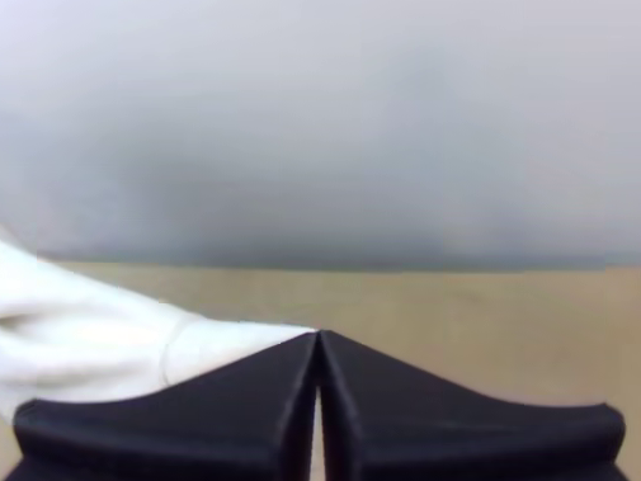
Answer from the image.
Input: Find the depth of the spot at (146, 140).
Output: 517 millimeters
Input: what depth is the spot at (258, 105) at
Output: 465 millimeters
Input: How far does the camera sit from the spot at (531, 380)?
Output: 408 millimeters
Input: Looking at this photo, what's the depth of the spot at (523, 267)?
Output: 574 millimeters
